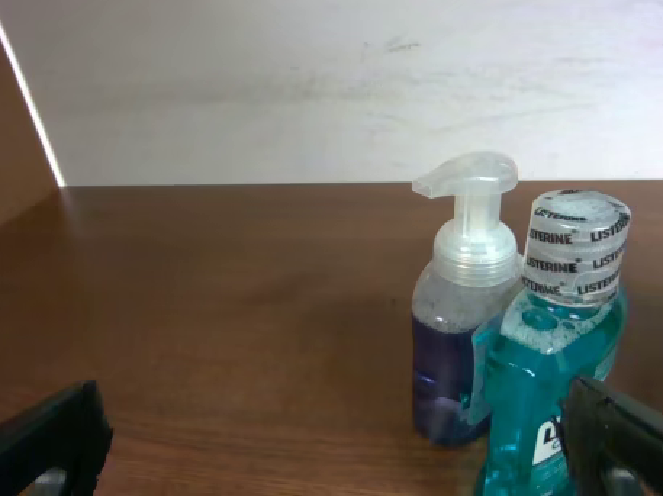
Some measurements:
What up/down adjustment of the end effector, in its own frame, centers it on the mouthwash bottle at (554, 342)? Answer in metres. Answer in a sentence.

Go 0.032 m down.

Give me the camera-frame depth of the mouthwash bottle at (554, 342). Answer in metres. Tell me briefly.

About 0.162 m.

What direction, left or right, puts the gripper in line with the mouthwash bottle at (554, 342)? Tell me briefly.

Right!

